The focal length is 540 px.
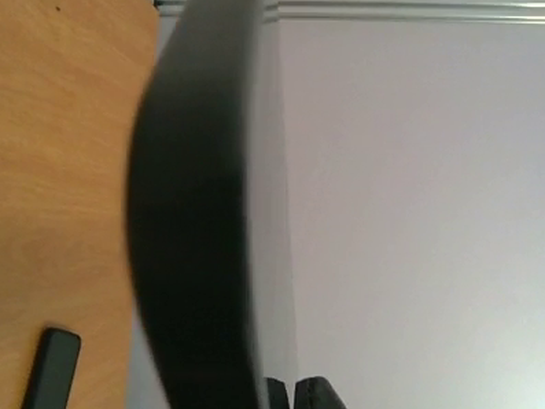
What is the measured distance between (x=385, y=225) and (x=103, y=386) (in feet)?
1.524

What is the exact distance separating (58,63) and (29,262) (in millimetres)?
214

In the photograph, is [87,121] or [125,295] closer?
[87,121]

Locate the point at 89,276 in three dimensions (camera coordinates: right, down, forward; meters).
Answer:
(-0.231, 0.091, 0.672)

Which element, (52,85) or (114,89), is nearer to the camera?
(52,85)

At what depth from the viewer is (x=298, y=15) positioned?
0.826 meters

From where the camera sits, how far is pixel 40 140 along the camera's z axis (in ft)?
1.804

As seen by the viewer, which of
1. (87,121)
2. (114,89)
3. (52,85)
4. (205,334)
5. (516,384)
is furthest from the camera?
(516,384)

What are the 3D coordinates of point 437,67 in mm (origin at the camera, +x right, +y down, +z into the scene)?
(243, -201, 801)

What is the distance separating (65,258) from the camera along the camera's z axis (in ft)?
2.013

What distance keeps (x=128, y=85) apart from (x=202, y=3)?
0.715 meters

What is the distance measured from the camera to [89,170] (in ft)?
2.143

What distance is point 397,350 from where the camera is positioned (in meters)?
0.799

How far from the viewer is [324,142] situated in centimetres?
82.4

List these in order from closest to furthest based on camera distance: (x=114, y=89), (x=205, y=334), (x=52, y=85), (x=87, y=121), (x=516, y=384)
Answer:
(x=205, y=334) → (x=52, y=85) → (x=87, y=121) → (x=114, y=89) → (x=516, y=384)

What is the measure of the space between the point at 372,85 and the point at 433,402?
0.479m

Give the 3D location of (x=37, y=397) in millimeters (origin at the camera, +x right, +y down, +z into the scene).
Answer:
(-249, 204, 556)

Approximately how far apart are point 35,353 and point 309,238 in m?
0.419

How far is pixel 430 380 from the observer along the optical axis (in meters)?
0.790

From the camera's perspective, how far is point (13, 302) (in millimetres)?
524

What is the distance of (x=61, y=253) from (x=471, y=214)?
0.563 meters

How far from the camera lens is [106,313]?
727 millimetres

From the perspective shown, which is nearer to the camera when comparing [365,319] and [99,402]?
[99,402]
